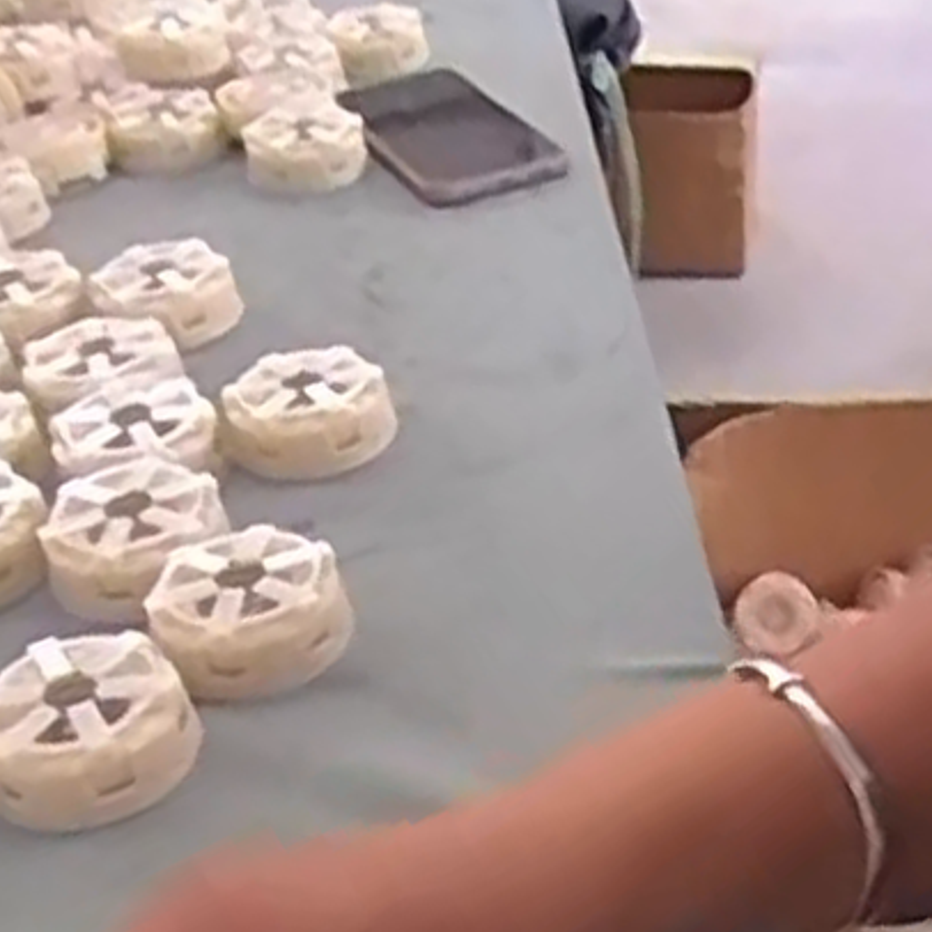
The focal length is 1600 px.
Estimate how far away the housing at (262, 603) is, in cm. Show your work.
Edge pixels: (145, 613), (354, 614)
Physical size parallel to the image plane: about 6.8 cm
Size in the image = sqrt((354 - 145)^2 + (614 - 613)^2) = 209 px
Distance from the camera = focal length * physical size / size in the image = 1600 * 6.8 / 209 = 52.1 cm
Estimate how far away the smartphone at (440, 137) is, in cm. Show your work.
Edge pixels: (340, 97), (568, 172)
Physical size parallel to the image plane: about 12.8 cm
Size in the image = sqrt((568 - 340)^2 + (172 - 97)^2) = 240 px
Distance from the camera = focal length * physical size / size in the image = 1600 * 12.8 / 240 = 85.3 cm
